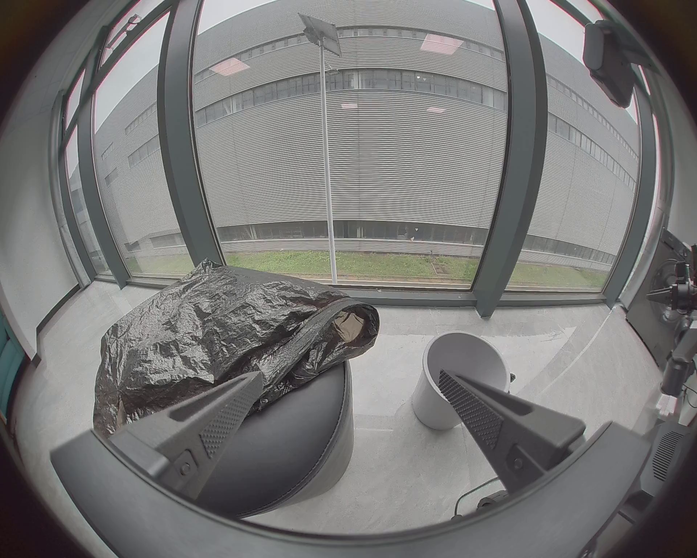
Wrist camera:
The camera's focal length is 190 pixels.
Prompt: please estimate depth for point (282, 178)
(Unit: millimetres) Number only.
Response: 653

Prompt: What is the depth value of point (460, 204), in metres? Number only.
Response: 0.664

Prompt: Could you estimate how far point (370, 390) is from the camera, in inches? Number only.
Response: 21.9

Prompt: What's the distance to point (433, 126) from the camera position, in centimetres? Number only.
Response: 51.4

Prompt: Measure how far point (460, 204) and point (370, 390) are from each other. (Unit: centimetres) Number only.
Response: 77.5

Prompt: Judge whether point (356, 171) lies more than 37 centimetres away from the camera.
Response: Yes

